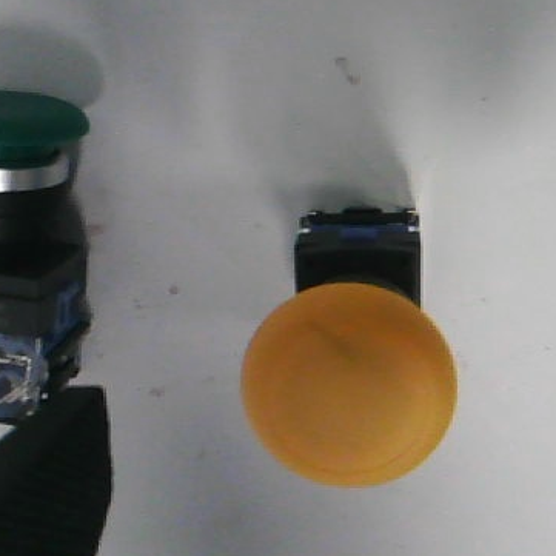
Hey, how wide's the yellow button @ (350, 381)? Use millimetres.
38 mm, roughly.
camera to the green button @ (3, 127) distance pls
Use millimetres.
Looks like 173 mm.
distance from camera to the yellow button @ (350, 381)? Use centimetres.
The camera is 13.0 cm from the yellow button @ (350, 381).
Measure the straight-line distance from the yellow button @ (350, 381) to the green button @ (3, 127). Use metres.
Best guess: 0.103 m.
